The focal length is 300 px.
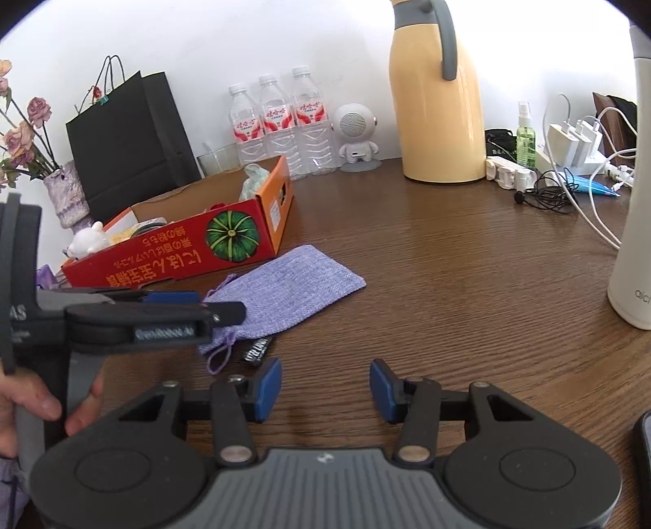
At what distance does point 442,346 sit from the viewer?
178 mm

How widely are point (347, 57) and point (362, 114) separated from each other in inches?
5.57

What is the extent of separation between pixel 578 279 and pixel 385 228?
0.673 feet

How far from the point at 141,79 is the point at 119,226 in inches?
10.94

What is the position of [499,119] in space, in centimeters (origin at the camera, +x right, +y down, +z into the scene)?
(38.4, -38.7, 50.9)

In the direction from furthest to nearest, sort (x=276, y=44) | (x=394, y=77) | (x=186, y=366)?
(x=276, y=44) → (x=394, y=77) → (x=186, y=366)

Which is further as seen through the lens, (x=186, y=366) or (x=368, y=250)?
(x=368, y=250)

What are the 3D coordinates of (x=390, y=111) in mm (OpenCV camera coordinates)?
(130, -368, 524)

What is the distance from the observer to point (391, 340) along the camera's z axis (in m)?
0.192

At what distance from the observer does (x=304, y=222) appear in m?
0.375

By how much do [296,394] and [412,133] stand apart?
391 mm

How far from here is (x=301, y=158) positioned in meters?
0.545

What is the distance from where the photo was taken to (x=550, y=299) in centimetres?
18.3

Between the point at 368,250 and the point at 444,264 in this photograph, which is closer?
the point at 444,264

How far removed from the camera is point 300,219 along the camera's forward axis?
384mm

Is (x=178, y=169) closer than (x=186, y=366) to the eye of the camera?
No

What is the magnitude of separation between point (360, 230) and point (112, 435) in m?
0.305

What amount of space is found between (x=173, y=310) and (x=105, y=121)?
563 millimetres

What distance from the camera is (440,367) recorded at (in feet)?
0.543

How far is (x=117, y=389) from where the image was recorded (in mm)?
201

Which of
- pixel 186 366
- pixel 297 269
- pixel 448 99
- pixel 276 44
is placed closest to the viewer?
pixel 186 366

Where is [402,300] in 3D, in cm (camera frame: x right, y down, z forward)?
(5.6, 0.6, 22.1)

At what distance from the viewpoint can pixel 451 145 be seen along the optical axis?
36.2cm
